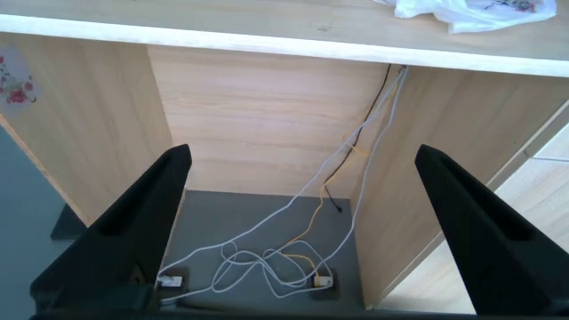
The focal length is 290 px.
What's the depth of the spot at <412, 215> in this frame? ~78.4 centimetres
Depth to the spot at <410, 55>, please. ~33.1 centimetres
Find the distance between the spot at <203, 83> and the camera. ~93.2 centimetres
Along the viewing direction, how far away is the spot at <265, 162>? ~119.3 centimetres
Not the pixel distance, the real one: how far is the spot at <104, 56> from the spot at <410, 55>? ~64.9 centimetres
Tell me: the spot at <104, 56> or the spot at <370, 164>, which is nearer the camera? The spot at <104, 56>
